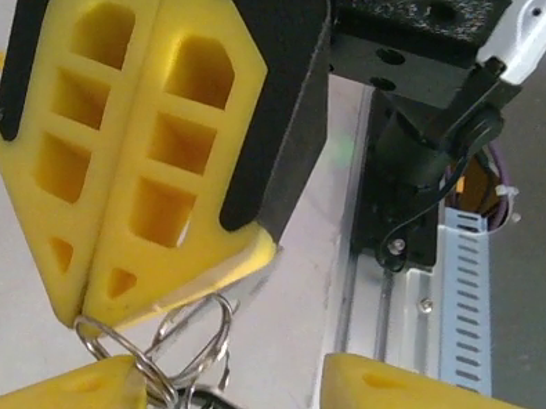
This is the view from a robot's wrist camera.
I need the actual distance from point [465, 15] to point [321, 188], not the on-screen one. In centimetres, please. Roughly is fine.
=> In the real scene, point [465, 15] and point [321, 188] are separated by 37 centimetres, point to point.
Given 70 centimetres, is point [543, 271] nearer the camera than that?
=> yep
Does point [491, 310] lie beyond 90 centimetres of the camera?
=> nope
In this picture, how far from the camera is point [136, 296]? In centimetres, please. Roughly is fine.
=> In this image, the depth of point [136, 296] is roughly 9 centimetres.
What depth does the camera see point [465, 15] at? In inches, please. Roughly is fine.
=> Relative to the camera, point [465, 15] sits at a depth of 4 inches.
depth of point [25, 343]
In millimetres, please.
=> Looking through the camera, point [25, 343] is about 355 millimetres away.
